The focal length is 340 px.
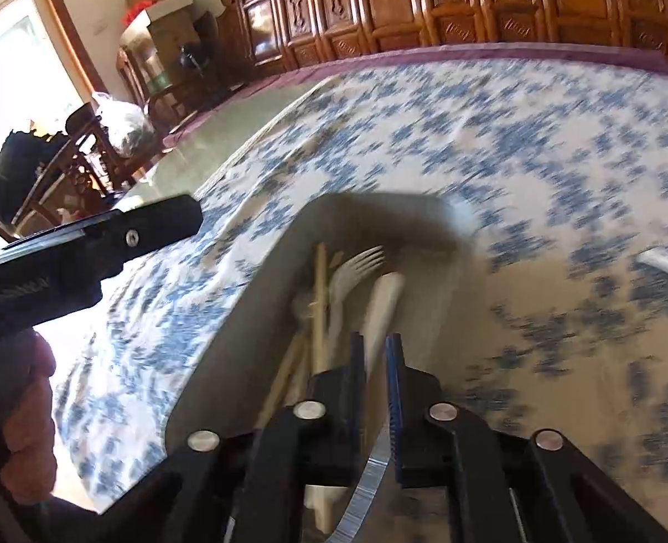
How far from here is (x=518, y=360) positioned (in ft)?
0.554

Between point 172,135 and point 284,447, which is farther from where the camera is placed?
point 172,135

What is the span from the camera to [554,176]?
24.6cm

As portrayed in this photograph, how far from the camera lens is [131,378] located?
27.8cm

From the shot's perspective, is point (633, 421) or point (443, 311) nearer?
point (633, 421)

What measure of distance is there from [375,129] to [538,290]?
30.7 cm

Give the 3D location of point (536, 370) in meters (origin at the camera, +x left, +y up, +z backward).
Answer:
(-0.111, -0.057, -0.161)

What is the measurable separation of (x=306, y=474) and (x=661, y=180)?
1.145ft

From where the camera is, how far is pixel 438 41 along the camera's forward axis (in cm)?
100.4

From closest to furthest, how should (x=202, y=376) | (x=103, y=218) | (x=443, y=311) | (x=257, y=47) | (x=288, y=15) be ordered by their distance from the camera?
(x=103, y=218) → (x=202, y=376) → (x=443, y=311) → (x=288, y=15) → (x=257, y=47)

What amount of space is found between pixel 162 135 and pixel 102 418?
1610mm

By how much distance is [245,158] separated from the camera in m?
0.511

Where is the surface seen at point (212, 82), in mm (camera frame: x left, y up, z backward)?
(689, 1005, -1560)

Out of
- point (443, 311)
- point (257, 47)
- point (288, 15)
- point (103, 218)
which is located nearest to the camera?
point (103, 218)

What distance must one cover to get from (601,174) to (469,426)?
287 mm

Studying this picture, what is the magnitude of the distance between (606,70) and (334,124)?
469mm

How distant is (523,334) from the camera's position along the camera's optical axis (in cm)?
17.8

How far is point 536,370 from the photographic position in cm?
16.0

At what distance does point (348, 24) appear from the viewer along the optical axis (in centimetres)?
114.4

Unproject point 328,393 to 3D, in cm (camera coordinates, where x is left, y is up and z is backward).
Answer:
(0.2, -3.4, -9.1)

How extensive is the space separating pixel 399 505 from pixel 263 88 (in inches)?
62.46

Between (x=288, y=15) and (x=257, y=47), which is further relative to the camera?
(x=257, y=47)

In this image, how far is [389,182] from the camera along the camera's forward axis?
1.062ft
